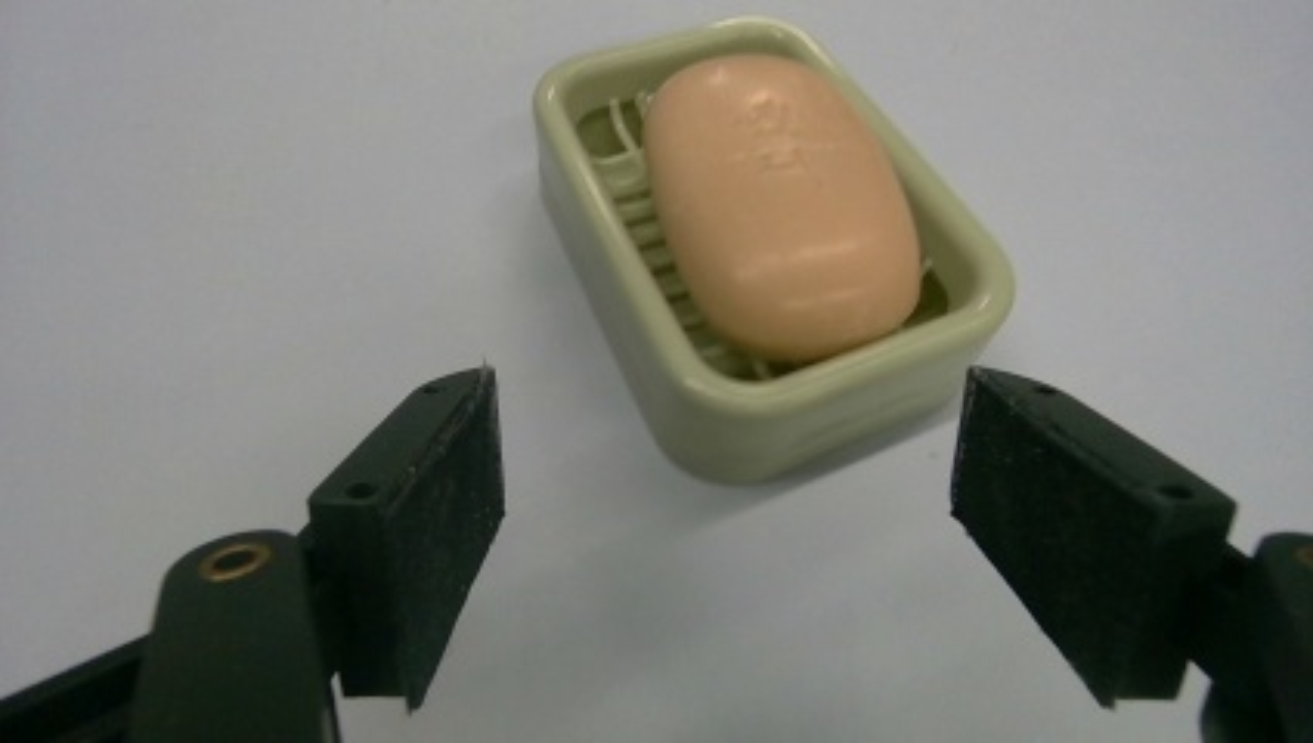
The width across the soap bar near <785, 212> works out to 5.7 centimetres.
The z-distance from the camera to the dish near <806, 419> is 14.1 centimetres.
